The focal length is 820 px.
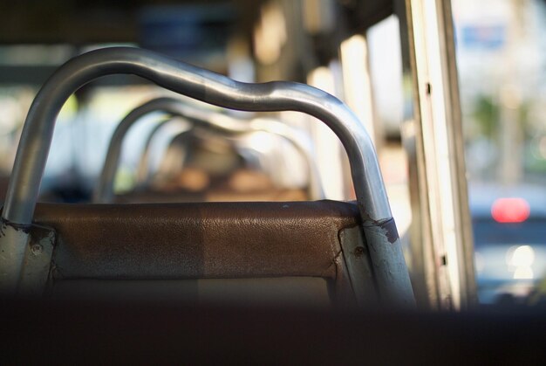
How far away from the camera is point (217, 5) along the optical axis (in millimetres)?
12359

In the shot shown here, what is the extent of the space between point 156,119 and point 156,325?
4.72 meters

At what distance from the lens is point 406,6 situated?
7.31 feet

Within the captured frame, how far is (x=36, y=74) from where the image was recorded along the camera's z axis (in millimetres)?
11617

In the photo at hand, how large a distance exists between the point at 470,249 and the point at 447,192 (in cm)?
17

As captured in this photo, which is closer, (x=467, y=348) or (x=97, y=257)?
(x=467, y=348)

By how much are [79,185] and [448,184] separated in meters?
10.2

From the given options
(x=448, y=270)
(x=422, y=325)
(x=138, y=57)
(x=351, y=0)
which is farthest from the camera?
(x=351, y=0)

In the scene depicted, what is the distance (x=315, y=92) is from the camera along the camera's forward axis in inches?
46.6

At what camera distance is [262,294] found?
124 centimetres

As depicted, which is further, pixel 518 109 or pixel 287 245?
pixel 518 109

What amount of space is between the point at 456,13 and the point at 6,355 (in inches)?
80.1

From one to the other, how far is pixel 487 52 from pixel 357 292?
18.8 metres

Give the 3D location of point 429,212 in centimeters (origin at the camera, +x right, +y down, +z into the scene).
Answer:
(43, 8, 225)

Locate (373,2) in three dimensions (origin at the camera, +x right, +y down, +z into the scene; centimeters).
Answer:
(35, -63, 285)

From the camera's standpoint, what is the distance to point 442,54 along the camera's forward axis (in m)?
2.17

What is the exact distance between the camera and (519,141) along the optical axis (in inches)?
953

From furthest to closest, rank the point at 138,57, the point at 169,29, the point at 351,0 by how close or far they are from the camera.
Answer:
1. the point at 169,29
2. the point at 351,0
3. the point at 138,57

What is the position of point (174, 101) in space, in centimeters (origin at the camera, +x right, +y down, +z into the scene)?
(-33, -27, 276)

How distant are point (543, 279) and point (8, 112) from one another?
11.5m

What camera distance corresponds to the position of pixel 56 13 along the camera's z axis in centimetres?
1205

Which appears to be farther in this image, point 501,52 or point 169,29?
point 501,52

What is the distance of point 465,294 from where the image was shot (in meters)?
2.21
